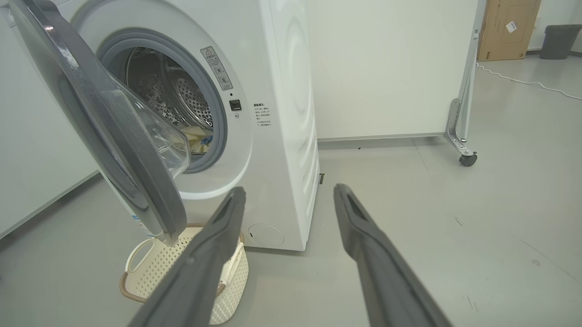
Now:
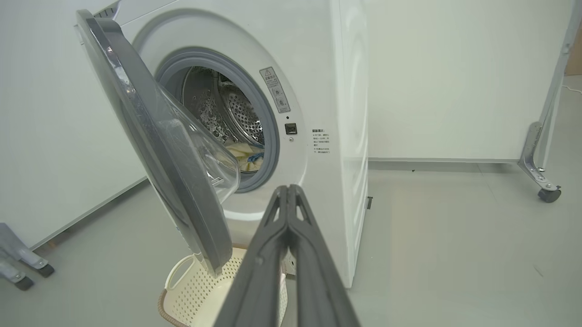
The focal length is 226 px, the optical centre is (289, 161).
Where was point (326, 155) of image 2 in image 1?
[268, 127]
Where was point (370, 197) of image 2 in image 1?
[322, 173]
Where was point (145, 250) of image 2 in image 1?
[100, 245]
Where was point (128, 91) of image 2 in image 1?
[70, 62]
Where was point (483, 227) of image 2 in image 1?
[415, 189]
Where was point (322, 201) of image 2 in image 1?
[269, 171]
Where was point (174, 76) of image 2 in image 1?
[116, 58]
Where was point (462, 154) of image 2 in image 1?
[398, 130]
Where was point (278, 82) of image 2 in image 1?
[219, 61]
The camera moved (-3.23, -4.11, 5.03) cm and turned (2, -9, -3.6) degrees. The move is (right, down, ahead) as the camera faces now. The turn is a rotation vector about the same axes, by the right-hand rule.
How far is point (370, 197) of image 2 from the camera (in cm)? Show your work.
In image 1: (322, 173)
Lens distortion: small
Corrected for the turn = (322, 173) rotated by (-2, 9, 3.6) degrees = (358, 185)
Disparity in x = 358 - 370 = -12 px
Pixels from centre = 358 - 289 = 69 px
Depth = (focal length · move right - pixels from centre · move ahead) / disparity = (226 · (-3.23) - 69 · 5.03) / (-12) = (-729.98 - 347.07) / (-12) = -1077.05 / (-12) = 89.8 cm
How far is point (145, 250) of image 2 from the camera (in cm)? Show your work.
In image 1: (100, 245)
Lens distortion: small
Corrected for the turn = (100, 245) rotated by (-2, 9, 3.6) degrees = (148, 235)
Disparity in y = 235 - 250 = -15 px
Pixels from centre = 235 - 161 = 74 px
Depth = (focal length · move down - pixels from centre · move ahead) / disparity = (226 · (-4.11) - 74 · 5.03) / (-15) = (-928.86 - 372.22) / (-15) = -1301.08 / (-15) = 86.7 cm
